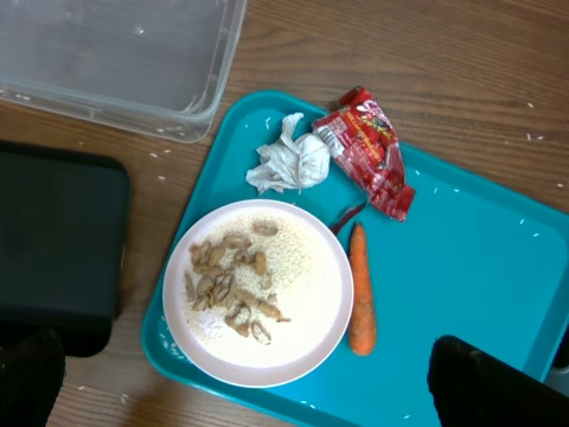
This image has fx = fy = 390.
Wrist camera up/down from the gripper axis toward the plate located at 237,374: down
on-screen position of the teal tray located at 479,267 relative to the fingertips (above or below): above
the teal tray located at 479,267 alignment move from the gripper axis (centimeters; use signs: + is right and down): +25, +16
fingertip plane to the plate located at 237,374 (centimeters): 20
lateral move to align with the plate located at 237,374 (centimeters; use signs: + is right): -1
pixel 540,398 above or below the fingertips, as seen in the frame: below
